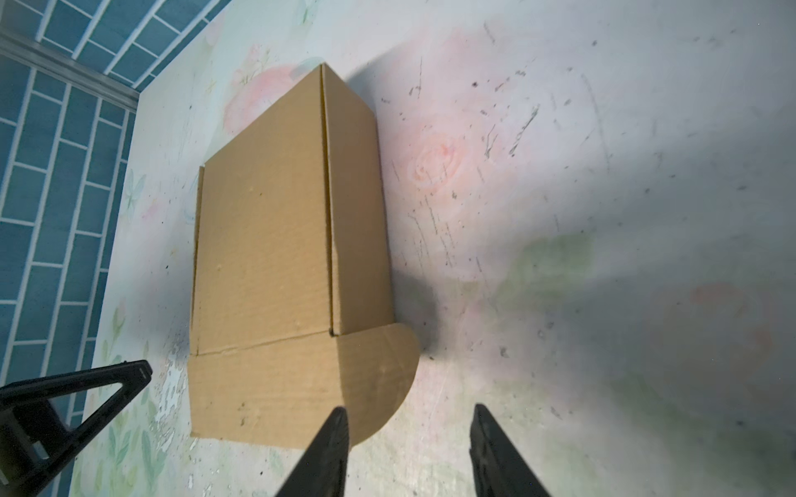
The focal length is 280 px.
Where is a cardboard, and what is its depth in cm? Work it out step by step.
Position in the image: (299, 346)
Edges: (299, 447), (318, 67)
Size in pixels = sqrt((318 - 299)^2 + (447 - 67)^2) = 380 px
Real size: about 19.9 cm
Distance = focal length * real size / size in pixels = 280 * 19.9 / 380 = 14.7 cm
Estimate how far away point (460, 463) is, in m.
0.147
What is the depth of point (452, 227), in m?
0.168
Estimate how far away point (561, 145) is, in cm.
14.3
